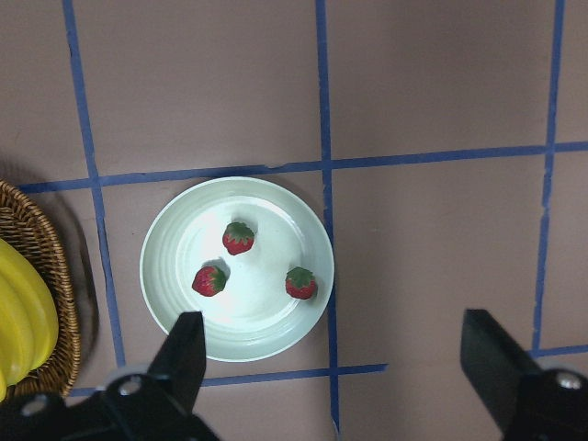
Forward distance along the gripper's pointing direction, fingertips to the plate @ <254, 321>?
around 29.0 centimeters
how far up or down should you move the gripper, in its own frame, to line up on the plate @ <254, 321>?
13.7 centimeters down
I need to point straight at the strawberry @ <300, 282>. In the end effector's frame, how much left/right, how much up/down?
1.8 centimeters to the left, then 8.3 centimeters down
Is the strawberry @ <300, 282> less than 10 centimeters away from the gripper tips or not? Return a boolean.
false
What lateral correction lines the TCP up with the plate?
7.0 centimeters to the left
